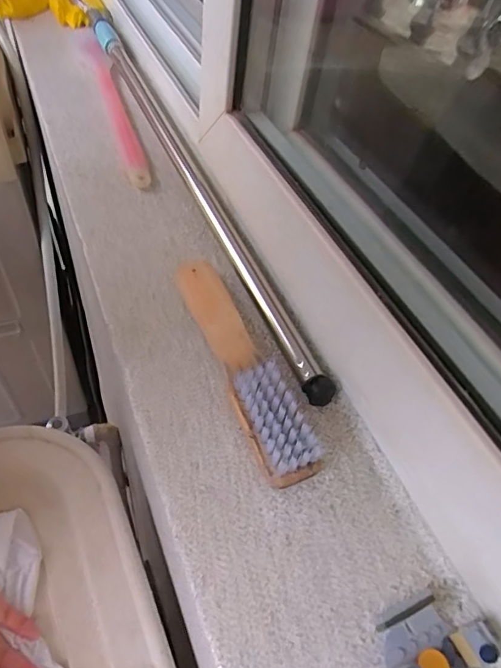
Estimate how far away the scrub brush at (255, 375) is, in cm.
35.1
